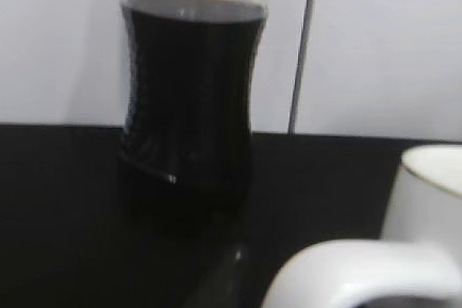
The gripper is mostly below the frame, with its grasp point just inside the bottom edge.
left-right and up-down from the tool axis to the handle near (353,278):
0.5 inches right and 1.1 inches up.
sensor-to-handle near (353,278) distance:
3.2 inches.
